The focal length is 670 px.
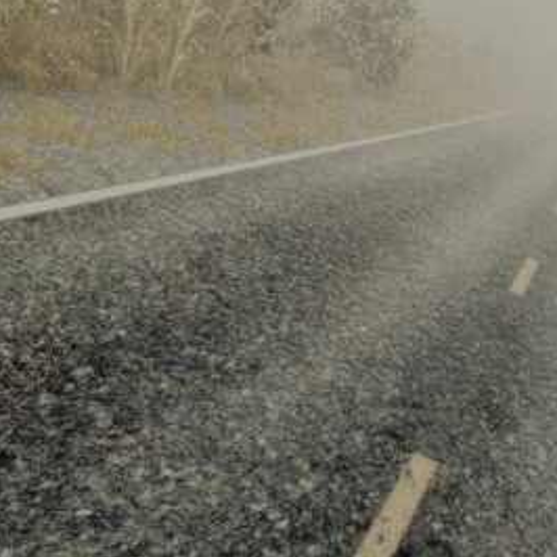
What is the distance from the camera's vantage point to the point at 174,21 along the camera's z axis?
9870mm

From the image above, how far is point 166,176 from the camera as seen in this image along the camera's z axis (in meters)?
7.49

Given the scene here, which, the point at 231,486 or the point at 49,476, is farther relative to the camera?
the point at 231,486

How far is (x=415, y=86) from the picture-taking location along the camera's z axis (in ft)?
65.6

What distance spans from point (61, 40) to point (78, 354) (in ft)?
18.6

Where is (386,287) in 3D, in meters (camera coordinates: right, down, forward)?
(1.08, 0.10, 6.57)

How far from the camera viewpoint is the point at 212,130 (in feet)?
32.1

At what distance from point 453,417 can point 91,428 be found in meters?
2.51

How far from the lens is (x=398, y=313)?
615cm

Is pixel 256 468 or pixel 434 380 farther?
pixel 434 380

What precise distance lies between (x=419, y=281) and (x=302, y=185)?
233cm

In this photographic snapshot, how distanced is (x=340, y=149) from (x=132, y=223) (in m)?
5.62

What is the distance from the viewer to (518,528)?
3.90m

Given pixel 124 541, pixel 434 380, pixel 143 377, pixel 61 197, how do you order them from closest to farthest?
pixel 124 541 → pixel 143 377 → pixel 434 380 → pixel 61 197

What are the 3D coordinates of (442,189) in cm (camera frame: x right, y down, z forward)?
(275, -146, 1100)

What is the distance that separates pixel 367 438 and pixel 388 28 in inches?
584

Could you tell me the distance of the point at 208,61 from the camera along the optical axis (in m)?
11.7

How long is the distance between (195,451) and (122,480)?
0.45 m

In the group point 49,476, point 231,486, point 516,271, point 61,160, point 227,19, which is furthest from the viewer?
point 227,19

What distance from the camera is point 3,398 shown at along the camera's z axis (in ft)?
12.3

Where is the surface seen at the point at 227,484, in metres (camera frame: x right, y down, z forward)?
(-0.25, 1.10, 3.58)

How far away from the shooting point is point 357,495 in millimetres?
3761

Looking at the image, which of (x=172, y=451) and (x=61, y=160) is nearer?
(x=172, y=451)
